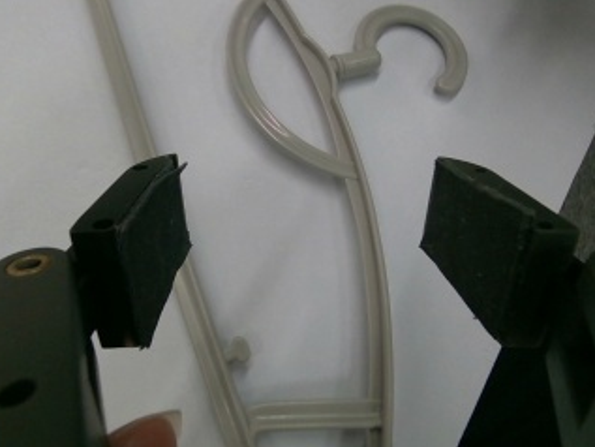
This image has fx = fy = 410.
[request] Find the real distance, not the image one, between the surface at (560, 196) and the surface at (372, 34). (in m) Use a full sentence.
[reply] The vector from the surface at (560, 196) to the surface at (372, 34) has a length of 0.132m.
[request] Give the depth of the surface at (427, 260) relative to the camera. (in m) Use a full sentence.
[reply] The photo places the surface at (427, 260) at a depth of 0.191m.
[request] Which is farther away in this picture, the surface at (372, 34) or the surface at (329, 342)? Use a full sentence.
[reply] Of the surface at (372, 34) and the surface at (329, 342), the one sitting further away is the surface at (372, 34).
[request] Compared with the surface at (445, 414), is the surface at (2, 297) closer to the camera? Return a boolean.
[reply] true
